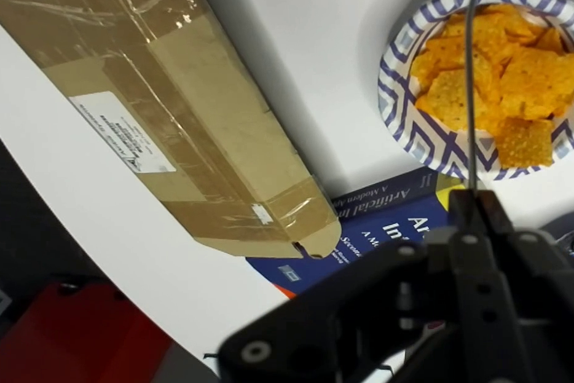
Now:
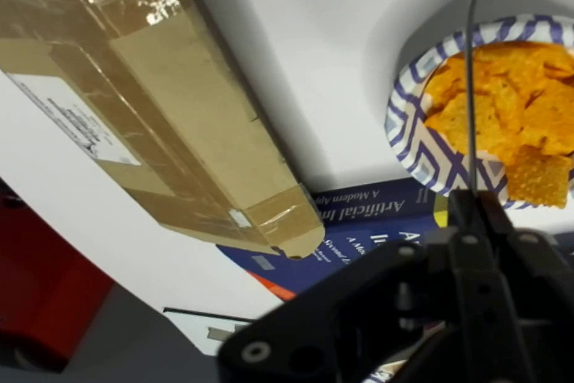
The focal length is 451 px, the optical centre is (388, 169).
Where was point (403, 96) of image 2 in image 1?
[389, 74]
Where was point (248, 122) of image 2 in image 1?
[262, 113]
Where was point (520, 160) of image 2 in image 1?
[506, 131]
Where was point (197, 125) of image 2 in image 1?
[219, 116]
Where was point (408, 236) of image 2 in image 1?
[416, 222]
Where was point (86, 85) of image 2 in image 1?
[131, 94]
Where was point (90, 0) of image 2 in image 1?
[133, 9]
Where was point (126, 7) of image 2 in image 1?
[159, 12]
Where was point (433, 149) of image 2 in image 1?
[426, 129]
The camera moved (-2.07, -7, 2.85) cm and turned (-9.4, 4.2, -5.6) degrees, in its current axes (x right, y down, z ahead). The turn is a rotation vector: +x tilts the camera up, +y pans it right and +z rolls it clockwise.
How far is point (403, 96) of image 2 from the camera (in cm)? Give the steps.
Match in image 1: (389, 74)
Lens distortion: small
Without the rotation = (389, 74) rotated by (9.4, -4.2, 5.6) degrees = (369, -8)
Shift in y = -8 - 96 = -104 px
Pixels from centre = -8 - 169 = -177 px
Depth = (focal length · move down - pixels from centre · move ahead) / shift = (451 · (-7) - (-177) · 2.85) / (-104) = (-3157 - (-504.45)) / (-104) = -2652.55 / (-104) = 25.5 cm
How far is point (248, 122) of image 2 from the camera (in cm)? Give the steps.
Match in image 1: (262, 113)
Lens distortion: small
Without the rotation = (262, 113) rotated by (9.4, -4.2, 5.6) degrees = (230, 19)
Shift in y = 19 - 122 = -103 px
Pixels from centre = 19 - 169 = -150 px
Depth = (focal length · move down - pixels from centre · move ahead) / shift = (451 · (-7) - (-150) · 2.85) / (-103) = (-3157 - (-427.5)) / (-103) = -2729.5 / (-103) = 26.5 cm
